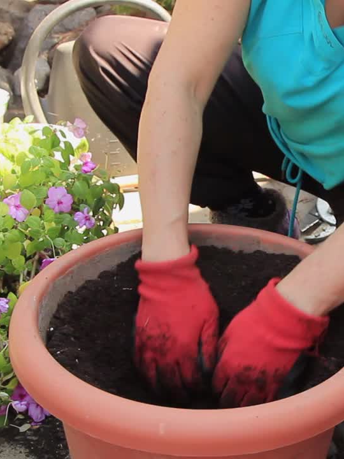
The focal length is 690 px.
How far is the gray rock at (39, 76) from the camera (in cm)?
314.5
